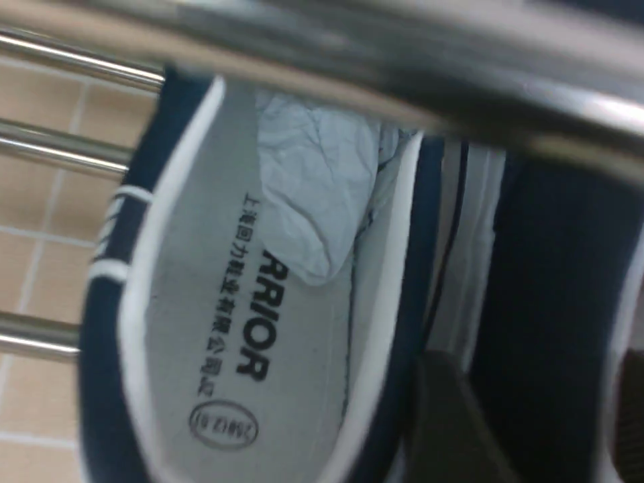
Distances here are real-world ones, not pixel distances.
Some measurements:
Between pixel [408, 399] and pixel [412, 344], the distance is 1.0cm.
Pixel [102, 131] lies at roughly 27.2cm from the camera.
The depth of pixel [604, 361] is 11.6cm.
